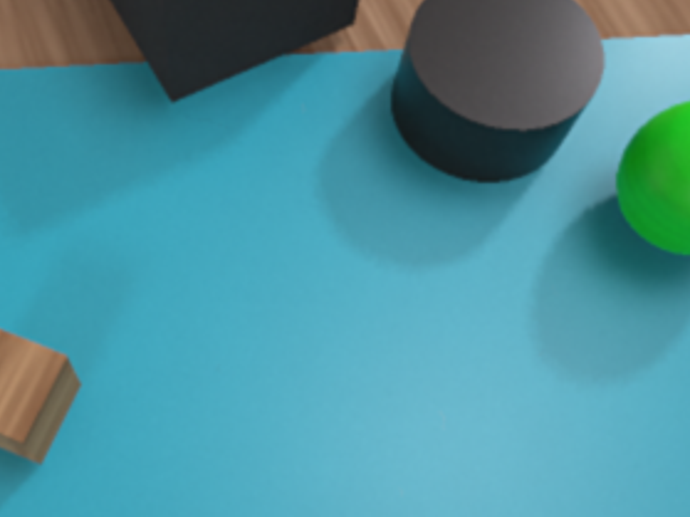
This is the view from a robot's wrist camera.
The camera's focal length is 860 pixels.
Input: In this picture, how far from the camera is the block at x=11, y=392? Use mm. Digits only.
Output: 186
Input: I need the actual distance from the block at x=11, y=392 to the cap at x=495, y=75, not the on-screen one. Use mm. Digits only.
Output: 147
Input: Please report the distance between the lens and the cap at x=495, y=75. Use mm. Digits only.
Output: 237
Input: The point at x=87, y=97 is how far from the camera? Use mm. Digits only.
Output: 249
